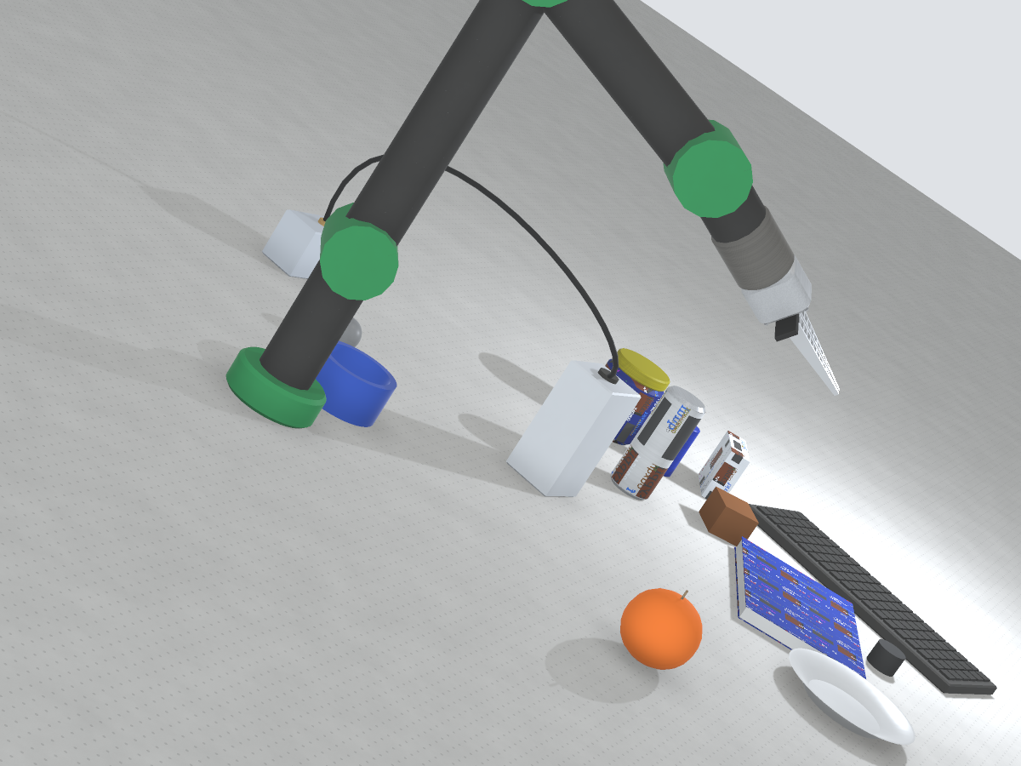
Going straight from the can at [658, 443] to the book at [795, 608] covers 25 cm.
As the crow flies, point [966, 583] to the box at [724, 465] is 55 cm.
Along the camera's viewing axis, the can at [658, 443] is 272 cm out.
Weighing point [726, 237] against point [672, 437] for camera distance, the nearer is point [726, 237].
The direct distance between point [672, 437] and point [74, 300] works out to 76 cm.
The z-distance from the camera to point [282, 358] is 231 cm.
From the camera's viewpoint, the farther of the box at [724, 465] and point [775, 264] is the box at [724, 465].
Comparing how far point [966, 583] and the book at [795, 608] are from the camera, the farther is point [966, 583].
